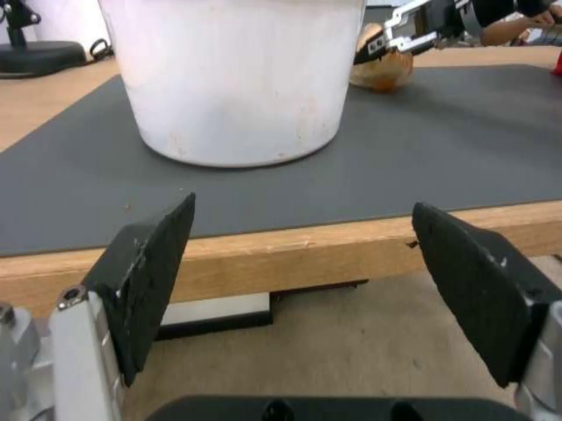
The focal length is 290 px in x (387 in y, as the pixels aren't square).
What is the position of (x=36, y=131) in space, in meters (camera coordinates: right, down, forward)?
(-0.240, -0.058, 0.276)

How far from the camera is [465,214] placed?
0.183 m

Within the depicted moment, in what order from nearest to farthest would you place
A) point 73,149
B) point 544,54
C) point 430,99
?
point 73,149 < point 430,99 < point 544,54

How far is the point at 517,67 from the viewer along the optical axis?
0.559m

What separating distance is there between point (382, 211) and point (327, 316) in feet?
3.381

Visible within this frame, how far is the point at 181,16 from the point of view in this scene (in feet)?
0.536

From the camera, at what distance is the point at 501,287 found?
0.262ft

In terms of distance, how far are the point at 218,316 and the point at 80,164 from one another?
93.0 centimetres

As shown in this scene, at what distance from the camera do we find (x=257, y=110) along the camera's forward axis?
0.193 metres

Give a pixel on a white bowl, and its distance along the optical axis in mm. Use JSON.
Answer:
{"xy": [234, 76], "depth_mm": 179}

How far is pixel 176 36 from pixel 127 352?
0.469 ft

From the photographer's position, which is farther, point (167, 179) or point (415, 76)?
point (415, 76)

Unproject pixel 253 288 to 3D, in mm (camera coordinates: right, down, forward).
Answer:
(-16, 35, 172)

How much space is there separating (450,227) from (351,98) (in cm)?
29.5

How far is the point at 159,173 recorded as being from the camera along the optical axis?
21.6 cm

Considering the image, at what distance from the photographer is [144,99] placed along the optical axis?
20.9cm

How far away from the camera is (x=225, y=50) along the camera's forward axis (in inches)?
6.73
